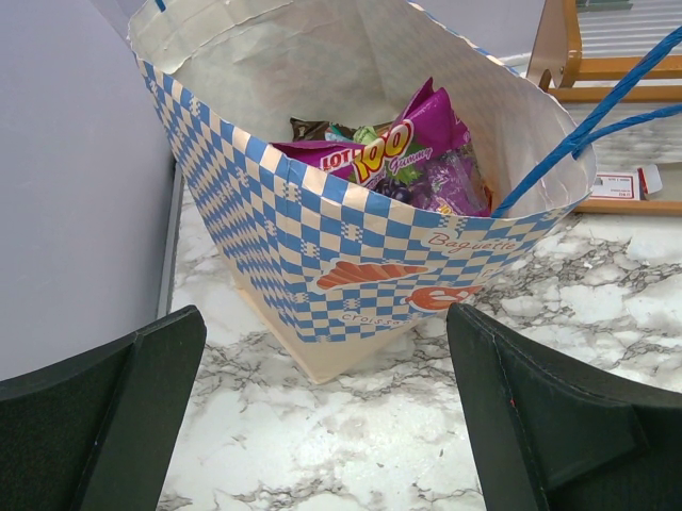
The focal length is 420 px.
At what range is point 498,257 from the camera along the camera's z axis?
0.227m

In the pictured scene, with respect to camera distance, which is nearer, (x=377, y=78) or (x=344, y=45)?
(x=344, y=45)

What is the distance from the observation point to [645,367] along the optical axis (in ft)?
1.230

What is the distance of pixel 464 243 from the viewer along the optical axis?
0.672 ft

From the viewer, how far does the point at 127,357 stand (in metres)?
0.096

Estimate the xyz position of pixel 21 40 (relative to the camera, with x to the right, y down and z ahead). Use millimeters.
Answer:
(-288, -196, 369)

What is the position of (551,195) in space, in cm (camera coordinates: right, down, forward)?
(11.6, -3.7, 23.3)

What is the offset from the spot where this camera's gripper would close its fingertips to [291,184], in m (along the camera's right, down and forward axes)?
(-0.019, -0.056, 0.056)

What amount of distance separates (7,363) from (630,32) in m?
0.581

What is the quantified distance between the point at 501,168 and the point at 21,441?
289 millimetres

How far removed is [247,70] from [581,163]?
0.325m

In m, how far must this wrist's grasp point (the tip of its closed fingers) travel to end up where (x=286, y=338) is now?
0.265

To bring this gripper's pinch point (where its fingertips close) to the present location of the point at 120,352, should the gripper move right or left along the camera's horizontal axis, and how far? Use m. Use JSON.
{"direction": "left", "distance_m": 0.045}

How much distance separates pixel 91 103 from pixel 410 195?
0.374 m

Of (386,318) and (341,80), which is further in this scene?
(341,80)

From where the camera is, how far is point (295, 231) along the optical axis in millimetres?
227

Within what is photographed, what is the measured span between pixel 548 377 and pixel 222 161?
0.711 feet

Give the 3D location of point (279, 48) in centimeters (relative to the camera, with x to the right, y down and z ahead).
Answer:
(-6.3, -20.6, 40.2)

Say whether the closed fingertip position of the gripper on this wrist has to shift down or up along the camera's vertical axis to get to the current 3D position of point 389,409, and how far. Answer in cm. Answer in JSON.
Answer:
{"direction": "down", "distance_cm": 12.2}

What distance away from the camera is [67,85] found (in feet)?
1.358

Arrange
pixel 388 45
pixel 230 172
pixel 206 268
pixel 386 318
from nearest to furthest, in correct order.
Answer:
pixel 230 172 → pixel 386 318 → pixel 388 45 → pixel 206 268

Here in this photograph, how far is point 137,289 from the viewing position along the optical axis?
1.545ft

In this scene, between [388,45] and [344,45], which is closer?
[388,45]

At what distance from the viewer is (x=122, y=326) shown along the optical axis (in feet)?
1.424

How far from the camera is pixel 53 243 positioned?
0.363 m

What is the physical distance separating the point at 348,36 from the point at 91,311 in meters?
0.359

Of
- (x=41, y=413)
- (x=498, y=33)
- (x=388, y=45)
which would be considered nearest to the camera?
(x=41, y=413)
